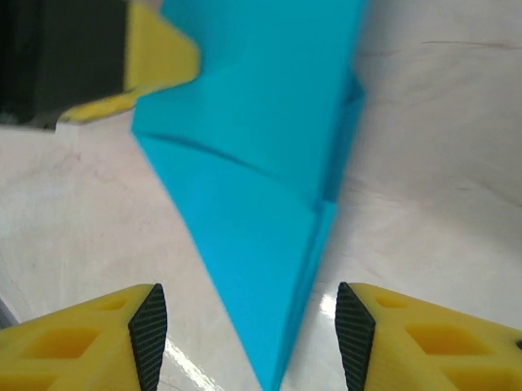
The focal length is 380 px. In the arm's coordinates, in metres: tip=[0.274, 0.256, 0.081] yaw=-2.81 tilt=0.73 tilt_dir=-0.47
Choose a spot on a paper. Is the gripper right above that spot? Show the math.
Paper: pixel (268, 119)
Where the gripper would land: (345, 250)
Error right in the image ≈ -0.027 m
Error up in the image ≈ 0.054 m
Image right, in the arm's axes = (cos(yaw), sin(yaw)) = (cos(-2.81), sin(-2.81)) = (-0.946, -0.326)
Image up, in the arm's axes = (-sin(yaw), cos(yaw)) = (0.326, -0.946)
Move = error right × image right + error up × image up = -0.027 × (-0.946, -0.326) + 0.054 × (0.326, -0.946) = (0.043, -0.042) m
Goal = tip + move = (0.274, 0.256) + (0.043, -0.042) = (0.317, 0.214) m
Distance to move = √(0.043² + (-0.042)²) = 0.060 m
Lined up (within 0.02 m)? 0.060 ≥ 0.02, so no
